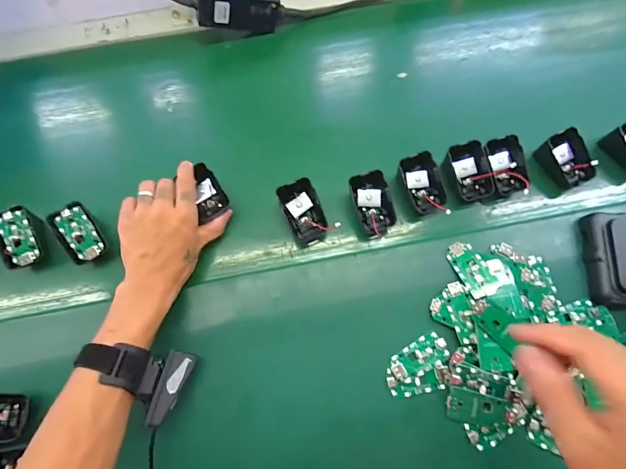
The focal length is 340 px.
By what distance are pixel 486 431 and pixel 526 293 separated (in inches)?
5.82

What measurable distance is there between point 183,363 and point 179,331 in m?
0.04

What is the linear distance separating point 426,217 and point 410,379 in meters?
0.19

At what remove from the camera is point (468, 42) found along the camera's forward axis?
522 millimetres

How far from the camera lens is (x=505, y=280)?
1.206 feet

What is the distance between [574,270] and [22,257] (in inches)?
25.03

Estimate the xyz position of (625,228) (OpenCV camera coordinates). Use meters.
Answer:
(0.347, -0.007, 0.382)

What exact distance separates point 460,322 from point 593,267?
17.0cm

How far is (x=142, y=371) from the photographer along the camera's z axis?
1.011 feet

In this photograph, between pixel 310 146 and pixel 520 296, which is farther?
pixel 310 146

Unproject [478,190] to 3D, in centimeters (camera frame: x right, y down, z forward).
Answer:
(20.4, -5.5, 42.1)

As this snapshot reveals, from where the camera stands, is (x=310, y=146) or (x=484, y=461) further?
(x=310, y=146)

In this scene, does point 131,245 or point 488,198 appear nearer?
point 131,245

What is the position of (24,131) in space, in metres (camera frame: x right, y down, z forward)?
(-0.562, -0.201, 0.651)

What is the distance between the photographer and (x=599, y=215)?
0.39 metres

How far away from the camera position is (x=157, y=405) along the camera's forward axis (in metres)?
0.31

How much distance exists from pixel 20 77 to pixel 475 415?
896 millimetres

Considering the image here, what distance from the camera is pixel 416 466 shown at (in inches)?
14.07

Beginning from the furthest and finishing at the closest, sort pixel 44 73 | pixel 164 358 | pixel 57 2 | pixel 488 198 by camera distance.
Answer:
1. pixel 44 73
2. pixel 57 2
3. pixel 488 198
4. pixel 164 358

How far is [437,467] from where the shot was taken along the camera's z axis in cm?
35.2

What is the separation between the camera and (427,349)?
0.36 m

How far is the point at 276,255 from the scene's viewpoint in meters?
0.41

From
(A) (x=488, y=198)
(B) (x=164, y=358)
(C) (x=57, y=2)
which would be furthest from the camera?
(C) (x=57, y=2)
